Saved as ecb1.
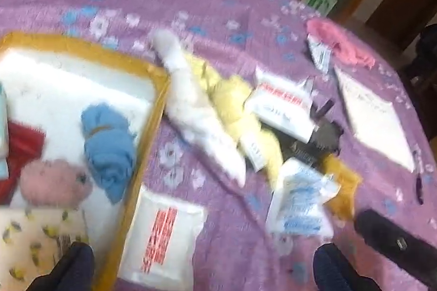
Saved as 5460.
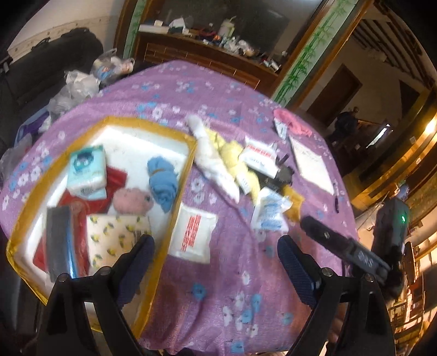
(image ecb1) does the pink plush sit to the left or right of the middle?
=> left
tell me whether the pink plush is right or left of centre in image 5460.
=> left
